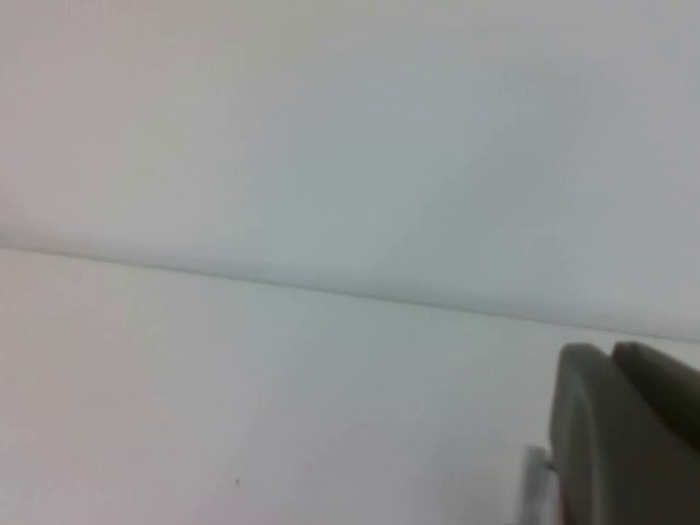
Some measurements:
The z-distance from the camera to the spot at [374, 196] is 0.572 meters.
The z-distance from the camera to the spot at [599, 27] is 0.415 meters.
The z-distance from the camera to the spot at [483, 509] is 0.430 meters.
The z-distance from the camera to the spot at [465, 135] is 0.500 meters.
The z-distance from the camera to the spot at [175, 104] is 0.596 meters.
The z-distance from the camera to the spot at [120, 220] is 0.731 meters.
